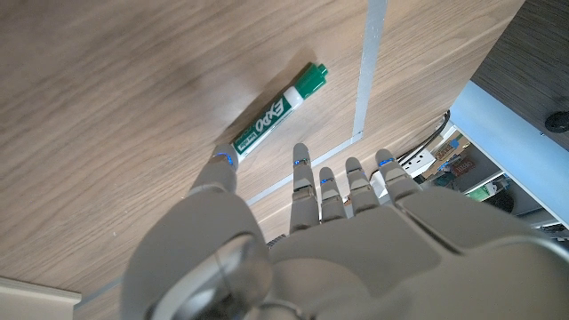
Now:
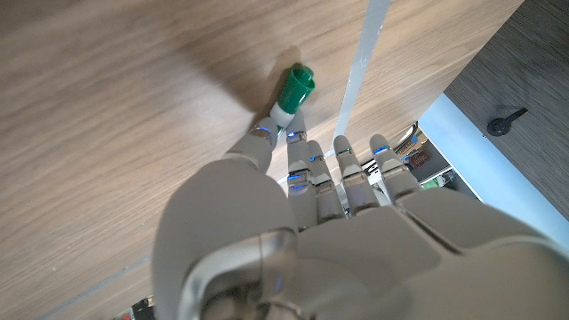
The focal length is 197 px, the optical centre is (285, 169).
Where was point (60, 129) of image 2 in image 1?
[129, 87]
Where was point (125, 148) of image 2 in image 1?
[172, 112]
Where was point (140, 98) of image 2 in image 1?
[183, 62]
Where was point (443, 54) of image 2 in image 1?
[464, 25]
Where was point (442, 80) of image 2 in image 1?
[471, 57]
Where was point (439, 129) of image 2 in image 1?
[482, 129]
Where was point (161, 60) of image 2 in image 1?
[199, 26]
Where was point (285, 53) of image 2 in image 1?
[299, 21]
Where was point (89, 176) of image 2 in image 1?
[144, 137]
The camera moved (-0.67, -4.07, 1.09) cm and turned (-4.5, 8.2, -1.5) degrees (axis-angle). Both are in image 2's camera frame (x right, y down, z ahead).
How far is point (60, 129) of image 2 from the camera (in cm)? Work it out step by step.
Same point in image 1: (129, 87)
Lens distortion: small, but non-square pixels can throw off triangulation
Estimated depth ≈ 9.1 cm
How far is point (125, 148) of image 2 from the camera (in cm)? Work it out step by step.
Same point in image 1: (172, 112)
Lens distortion: small
Corrected for the turn = (172, 112) rotated by (4.5, -8.2, 1.5) degrees = (129, 84)
Disparity in y = 84 - 148 = -64 px
Pixels from centre = 84 - 169 = -85 px
Depth = (focal length · move down - pixels from centre · move ahead) / disparity = (197 · (-4.07) - (-85) · 1.09) / (-64) = (-801.79 - (-92.65)) / (-64) = -709.14 / (-64) = 11.1 cm
